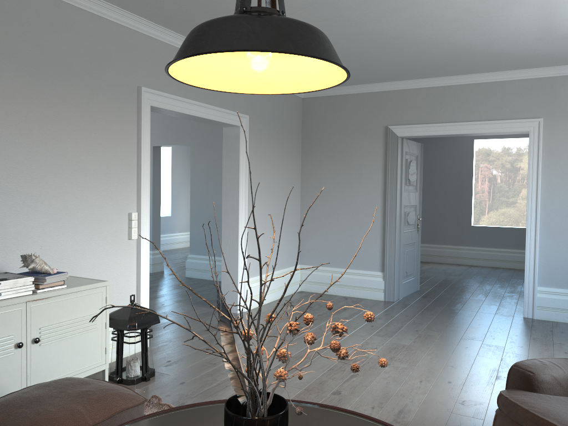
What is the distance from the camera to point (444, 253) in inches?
384

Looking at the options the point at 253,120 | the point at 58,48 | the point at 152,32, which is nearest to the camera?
the point at 58,48

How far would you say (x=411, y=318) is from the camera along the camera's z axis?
5349 millimetres

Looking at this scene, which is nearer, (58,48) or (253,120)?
(58,48)

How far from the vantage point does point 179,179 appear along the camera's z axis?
1162 cm

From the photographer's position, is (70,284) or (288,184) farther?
(288,184)

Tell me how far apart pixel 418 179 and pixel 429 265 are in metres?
3.08

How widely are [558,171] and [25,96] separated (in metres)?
5.12

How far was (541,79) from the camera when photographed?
5373 millimetres

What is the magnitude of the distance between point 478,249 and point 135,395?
8468 mm

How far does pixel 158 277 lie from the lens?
764 centimetres

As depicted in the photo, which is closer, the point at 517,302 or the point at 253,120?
the point at 253,120

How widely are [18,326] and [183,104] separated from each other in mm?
2534

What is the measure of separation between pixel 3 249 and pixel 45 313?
616mm

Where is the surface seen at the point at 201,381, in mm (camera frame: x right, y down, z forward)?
(-586, 1216, 3477)

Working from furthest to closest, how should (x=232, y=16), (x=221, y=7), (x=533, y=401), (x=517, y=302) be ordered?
(x=517, y=302) > (x=221, y=7) > (x=533, y=401) > (x=232, y=16)

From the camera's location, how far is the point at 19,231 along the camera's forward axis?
3.18 m

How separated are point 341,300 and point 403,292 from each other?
0.88 m

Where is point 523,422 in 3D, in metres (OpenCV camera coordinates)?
(1.01, 0.90, 2.08)

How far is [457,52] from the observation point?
15.8 ft

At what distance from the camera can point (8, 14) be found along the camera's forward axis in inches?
121

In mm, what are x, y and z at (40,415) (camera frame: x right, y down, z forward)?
(-978, 826, 1973)

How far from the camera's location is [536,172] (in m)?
5.40
